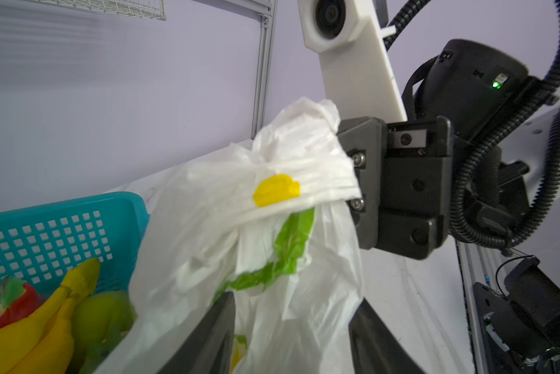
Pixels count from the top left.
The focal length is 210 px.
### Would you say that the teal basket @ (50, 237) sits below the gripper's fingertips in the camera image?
no

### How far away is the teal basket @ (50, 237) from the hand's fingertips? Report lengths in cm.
roughly 35.8 cm

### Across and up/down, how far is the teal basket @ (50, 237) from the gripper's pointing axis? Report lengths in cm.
30.8 cm left; 9.5 cm down

